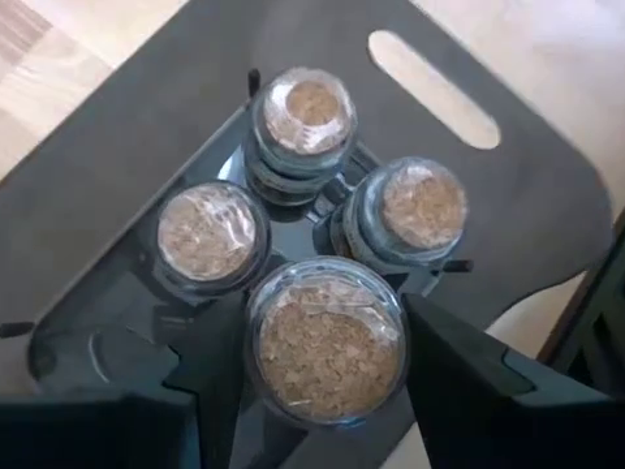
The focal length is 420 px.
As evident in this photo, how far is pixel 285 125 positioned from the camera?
0.13 metres

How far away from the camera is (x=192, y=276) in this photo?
0.416 ft

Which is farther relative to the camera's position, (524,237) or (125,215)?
(524,237)

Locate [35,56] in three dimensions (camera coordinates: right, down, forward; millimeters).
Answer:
(-135, -87, 195)

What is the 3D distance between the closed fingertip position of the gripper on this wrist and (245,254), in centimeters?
3.4

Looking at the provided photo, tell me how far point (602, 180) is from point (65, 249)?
0.26 metres

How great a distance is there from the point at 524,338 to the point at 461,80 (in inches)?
5.13

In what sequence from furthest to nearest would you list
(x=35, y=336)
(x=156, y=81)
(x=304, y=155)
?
(x=156, y=81), (x=35, y=336), (x=304, y=155)

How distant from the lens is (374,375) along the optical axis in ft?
0.28

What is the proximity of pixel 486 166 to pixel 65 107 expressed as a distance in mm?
206

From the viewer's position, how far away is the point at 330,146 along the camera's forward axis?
0.447 ft

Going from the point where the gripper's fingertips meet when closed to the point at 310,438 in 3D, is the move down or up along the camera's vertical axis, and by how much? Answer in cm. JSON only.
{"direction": "down", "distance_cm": 6.9}

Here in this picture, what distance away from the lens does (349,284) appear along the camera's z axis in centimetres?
8.8

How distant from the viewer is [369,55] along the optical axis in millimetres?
216

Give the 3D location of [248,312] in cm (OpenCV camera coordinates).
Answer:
(-1.4, 1.7, 9.0)

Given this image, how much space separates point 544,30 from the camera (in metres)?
0.23

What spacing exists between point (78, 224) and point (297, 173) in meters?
0.11

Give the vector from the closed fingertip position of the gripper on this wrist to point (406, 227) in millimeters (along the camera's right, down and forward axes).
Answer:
(28, -21, 30)

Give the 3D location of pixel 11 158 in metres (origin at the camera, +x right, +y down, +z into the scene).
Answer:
(-0.141, -0.036, 0.186)

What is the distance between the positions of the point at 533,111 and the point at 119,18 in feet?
0.70

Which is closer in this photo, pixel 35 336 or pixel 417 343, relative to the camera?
pixel 417 343

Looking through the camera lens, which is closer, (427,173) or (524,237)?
(427,173)

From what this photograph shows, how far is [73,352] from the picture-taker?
0.580ft

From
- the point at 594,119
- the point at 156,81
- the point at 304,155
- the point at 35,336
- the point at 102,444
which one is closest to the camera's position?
the point at 102,444

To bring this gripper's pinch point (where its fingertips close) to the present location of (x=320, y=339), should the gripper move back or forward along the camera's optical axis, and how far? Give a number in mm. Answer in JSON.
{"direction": "back", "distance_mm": 25}

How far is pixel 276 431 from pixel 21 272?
13.3 centimetres

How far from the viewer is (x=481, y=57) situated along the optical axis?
0.22 m
